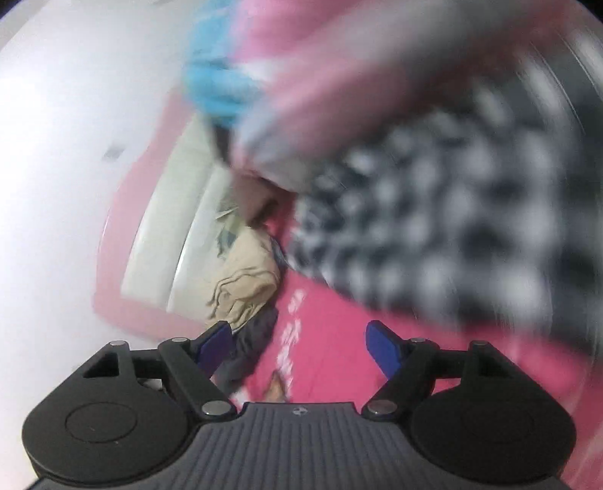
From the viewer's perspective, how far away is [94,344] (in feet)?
2.761

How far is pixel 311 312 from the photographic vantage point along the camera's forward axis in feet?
1.247

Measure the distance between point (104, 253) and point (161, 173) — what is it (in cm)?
38.4

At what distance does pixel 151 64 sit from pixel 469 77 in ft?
4.893

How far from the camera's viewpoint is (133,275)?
90.0 cm

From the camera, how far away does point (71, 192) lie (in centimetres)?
89.1

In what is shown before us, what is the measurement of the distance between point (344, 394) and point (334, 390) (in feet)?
0.060

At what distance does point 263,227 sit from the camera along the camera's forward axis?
24.86 inches

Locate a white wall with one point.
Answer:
(54, 149)

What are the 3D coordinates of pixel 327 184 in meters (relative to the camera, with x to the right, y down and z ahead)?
(0.041, -0.096, 0.445)

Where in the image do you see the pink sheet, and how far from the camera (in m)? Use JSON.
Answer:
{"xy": [333, 358], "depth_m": 0.292}

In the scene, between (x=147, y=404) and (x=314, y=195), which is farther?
(x=314, y=195)

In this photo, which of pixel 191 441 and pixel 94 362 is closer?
pixel 191 441

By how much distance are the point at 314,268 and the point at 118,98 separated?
1.313m

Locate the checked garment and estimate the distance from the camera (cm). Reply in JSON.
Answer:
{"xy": [435, 225], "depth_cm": 21.6}

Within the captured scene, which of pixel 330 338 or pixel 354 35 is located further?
pixel 330 338

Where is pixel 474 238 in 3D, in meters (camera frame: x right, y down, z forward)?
(0.122, -0.006, 0.173)

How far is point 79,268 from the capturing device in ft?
2.848

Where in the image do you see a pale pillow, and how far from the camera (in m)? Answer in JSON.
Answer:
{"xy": [165, 233], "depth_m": 0.956}

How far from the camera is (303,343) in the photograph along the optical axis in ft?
1.192

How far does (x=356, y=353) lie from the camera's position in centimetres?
26.0

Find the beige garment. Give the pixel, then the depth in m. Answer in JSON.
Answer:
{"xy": [245, 286], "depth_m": 0.499}
